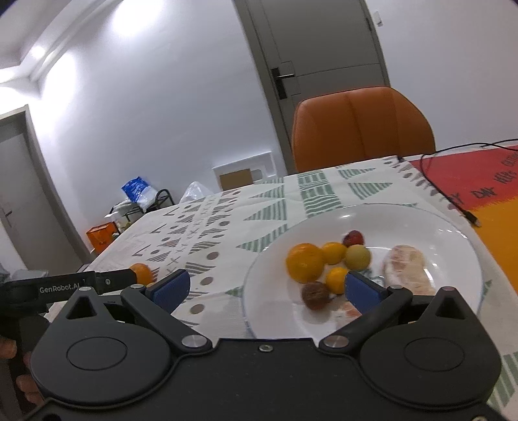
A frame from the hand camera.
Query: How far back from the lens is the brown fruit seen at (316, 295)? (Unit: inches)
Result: About 7.4 inches
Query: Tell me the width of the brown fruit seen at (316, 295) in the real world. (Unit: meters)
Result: About 0.024 meters
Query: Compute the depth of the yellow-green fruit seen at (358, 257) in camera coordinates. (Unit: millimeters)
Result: About 209 millimeters
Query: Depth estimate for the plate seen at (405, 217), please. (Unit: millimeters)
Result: About 224 millimeters
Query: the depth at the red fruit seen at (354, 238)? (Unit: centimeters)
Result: About 23.4 centimeters
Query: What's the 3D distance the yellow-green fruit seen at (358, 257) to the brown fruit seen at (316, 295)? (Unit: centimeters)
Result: About 5.5 centimeters
